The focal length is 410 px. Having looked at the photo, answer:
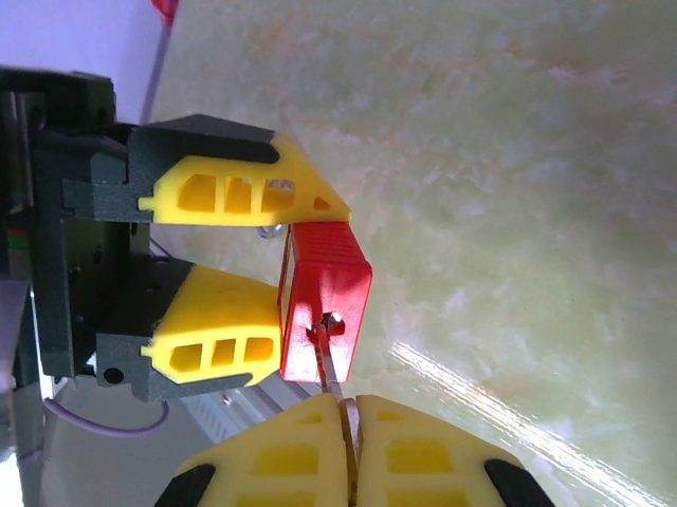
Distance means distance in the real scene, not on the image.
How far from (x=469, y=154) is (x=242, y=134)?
183 millimetres

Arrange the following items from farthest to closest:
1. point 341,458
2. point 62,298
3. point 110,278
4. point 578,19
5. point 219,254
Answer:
point 219,254, point 578,19, point 110,278, point 62,298, point 341,458

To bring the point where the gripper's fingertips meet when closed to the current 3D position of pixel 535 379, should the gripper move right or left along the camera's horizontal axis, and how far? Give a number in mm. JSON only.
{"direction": "right", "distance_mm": 105}

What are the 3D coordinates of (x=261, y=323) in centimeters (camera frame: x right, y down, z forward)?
(-2.7, 2.3, 13.9)

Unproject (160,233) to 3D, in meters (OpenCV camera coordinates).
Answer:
(-0.236, -0.027, 0.535)

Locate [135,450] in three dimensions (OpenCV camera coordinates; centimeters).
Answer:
(-26.5, 25.3, 52.5)

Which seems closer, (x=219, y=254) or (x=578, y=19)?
(x=578, y=19)

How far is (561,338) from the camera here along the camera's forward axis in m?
0.218

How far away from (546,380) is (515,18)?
215 mm

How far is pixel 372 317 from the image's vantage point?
0.985 feet

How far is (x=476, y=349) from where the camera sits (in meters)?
0.248

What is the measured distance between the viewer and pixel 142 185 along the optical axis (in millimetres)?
104

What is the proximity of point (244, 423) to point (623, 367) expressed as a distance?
313mm

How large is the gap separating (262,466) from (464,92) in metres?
0.262

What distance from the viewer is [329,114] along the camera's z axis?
1.142ft

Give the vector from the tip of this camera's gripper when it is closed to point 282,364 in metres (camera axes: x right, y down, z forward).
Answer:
(-0.018, -0.005, 0.023)

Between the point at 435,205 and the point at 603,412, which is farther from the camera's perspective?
the point at 435,205

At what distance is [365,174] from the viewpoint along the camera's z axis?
317mm

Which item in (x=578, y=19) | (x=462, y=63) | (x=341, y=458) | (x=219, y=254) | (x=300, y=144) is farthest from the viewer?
(x=219, y=254)

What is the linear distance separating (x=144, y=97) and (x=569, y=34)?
0.638m

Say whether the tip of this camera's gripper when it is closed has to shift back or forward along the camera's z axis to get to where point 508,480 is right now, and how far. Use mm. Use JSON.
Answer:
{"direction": "back", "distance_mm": 35}

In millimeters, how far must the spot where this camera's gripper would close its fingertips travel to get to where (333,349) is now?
23

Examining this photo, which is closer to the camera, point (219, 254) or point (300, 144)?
point (300, 144)

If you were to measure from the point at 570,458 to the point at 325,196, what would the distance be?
0.192 metres

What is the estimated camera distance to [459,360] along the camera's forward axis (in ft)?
0.833

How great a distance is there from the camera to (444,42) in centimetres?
28.1

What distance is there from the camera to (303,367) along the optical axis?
116 mm
